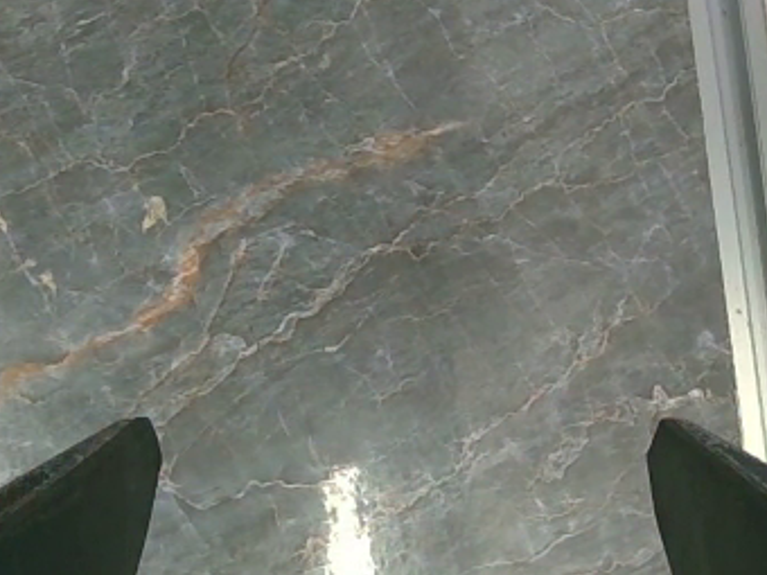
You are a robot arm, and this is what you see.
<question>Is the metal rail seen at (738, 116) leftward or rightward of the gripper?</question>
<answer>My answer: right.</answer>
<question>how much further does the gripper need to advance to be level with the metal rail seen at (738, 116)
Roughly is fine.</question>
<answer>The metal rail seen at (738, 116): 0.17 m.</answer>
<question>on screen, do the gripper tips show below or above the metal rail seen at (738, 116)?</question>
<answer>The gripper tips appear below the metal rail seen at (738, 116) in the picture.</answer>
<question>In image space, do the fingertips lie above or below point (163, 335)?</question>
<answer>In the photo, the fingertips are below point (163, 335).</answer>
